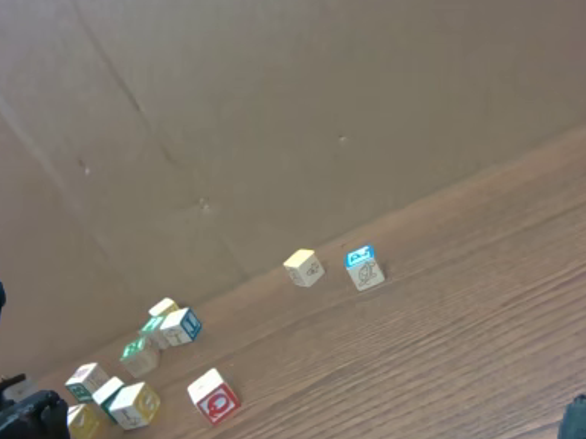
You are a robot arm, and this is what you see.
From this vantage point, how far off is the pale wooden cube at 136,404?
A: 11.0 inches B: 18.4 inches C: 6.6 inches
B
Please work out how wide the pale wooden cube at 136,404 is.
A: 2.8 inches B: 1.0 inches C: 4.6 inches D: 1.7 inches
D
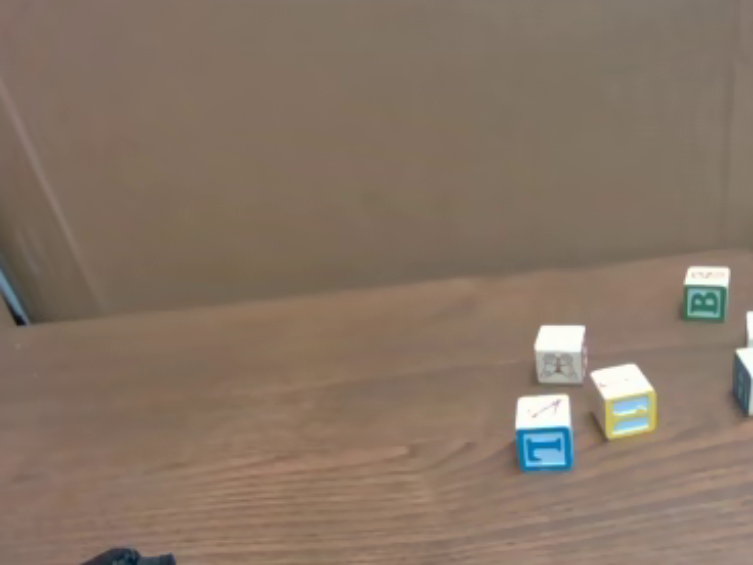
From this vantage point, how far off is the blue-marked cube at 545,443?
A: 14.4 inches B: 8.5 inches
A
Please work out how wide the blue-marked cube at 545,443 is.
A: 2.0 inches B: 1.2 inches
B
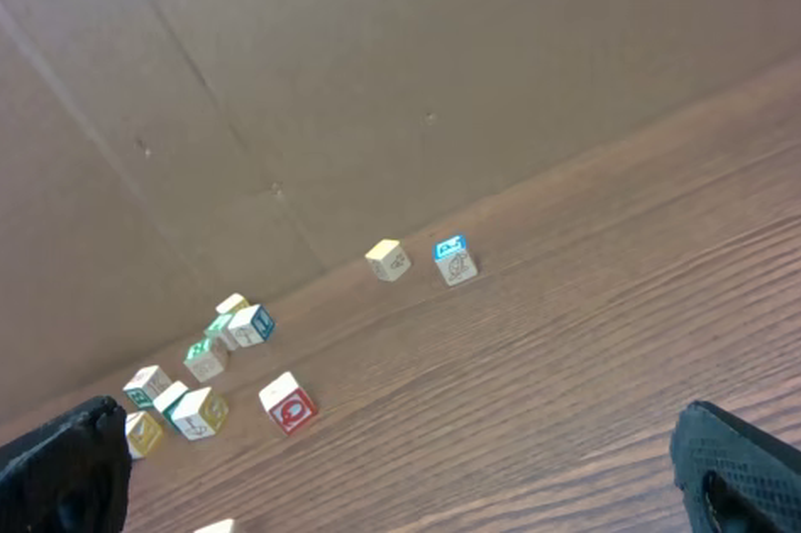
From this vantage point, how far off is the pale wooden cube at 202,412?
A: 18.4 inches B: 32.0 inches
A
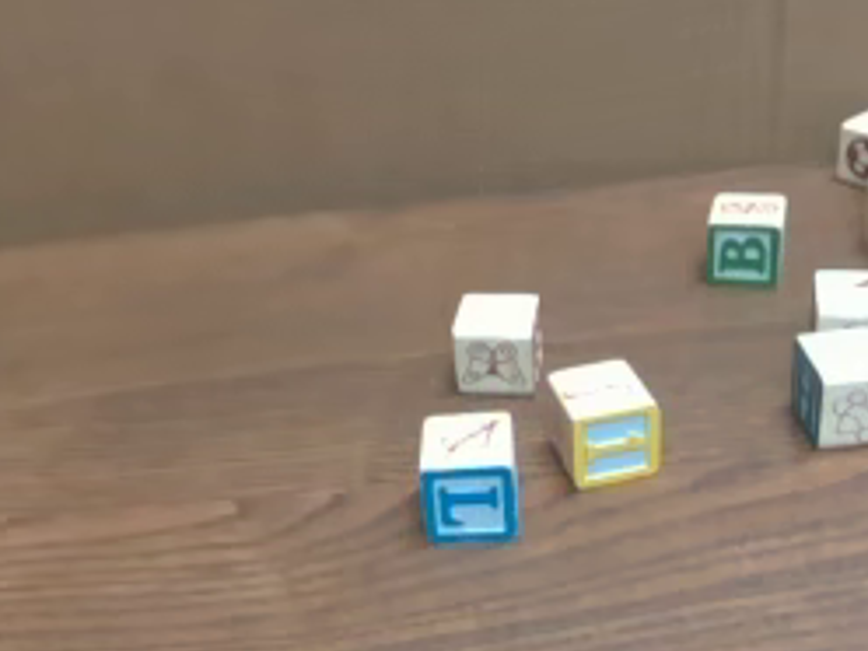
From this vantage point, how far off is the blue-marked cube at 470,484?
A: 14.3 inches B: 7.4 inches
A
